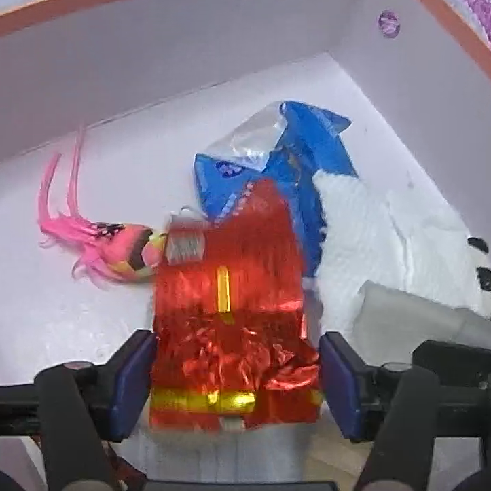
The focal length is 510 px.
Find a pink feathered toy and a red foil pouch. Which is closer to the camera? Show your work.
Pink feathered toy: pixel (125, 253), depth ~ 27.0 cm
Red foil pouch: pixel (234, 363), depth ~ 14.4 cm
Comparison: 14.4 < 27.0
Closer to the camera: red foil pouch
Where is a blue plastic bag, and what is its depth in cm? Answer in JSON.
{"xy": [291, 140], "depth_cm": 28.6}
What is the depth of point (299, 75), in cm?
38.4
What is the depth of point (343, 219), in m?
0.224
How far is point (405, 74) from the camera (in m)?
0.350
